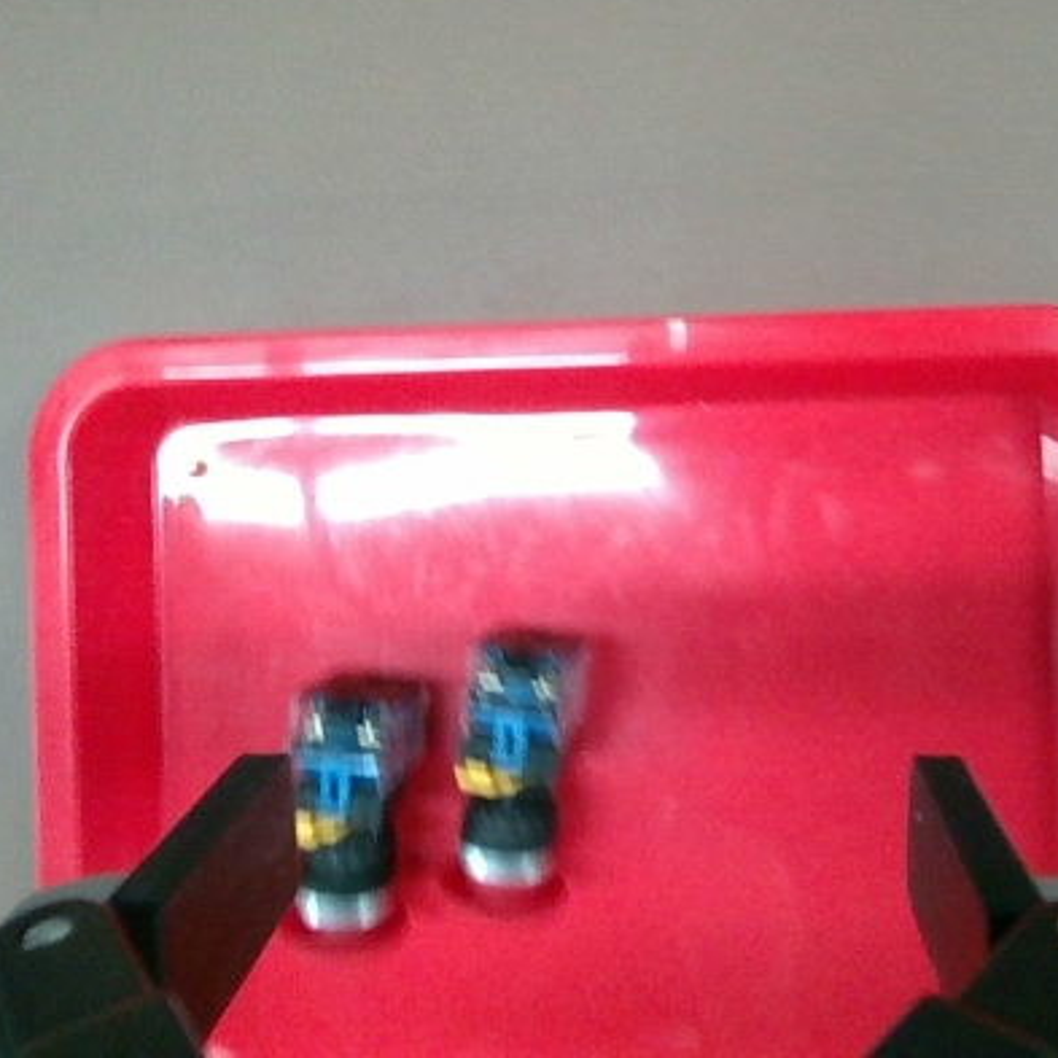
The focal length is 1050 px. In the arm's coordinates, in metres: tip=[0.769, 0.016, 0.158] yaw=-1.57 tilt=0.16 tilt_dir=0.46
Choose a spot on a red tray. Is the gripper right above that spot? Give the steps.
Red tray: at (841, 545)
Going straight down, the gripper lands at: (675, 652)
Error right in the picture: about 0.052 m
Error up in the picture: about 0.033 m
Picture right, in the arm's axes = (cos(yaw), sin(yaw)) = (cos(-1.57), sin(-1.57)) = (0.001, -1.000)
Picture up, in the arm's axes = (-sin(yaw), cos(yaw)) = (1.000, 0.001)
Move = error right * picture right + error up * picture up = 0.052 * (0.001, -1.000) + 0.033 * (1.000, 0.001) = (0.033, -0.052) m
Target = tip + move = (0.769, 0.016) + (0.033, -0.052) = (0.802, -0.036) m
Distance to move = sqrt(0.033^2 + (-0.052)^2) = 0.062 m
Lined up (within 0.02 m)? 0.062 >= 0.02, so no
